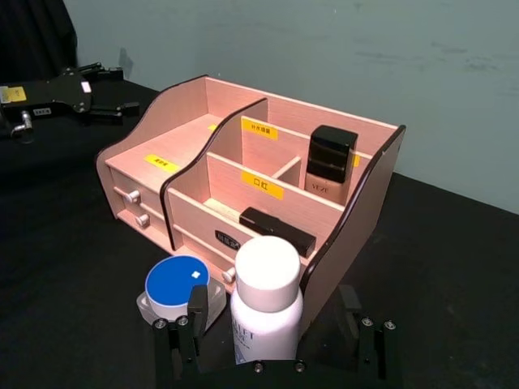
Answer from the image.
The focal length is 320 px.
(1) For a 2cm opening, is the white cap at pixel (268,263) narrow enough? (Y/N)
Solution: N
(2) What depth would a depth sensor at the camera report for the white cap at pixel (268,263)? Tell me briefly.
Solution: Along the camera's viewing axis, the white cap at pixel (268,263) is 16.8cm out.
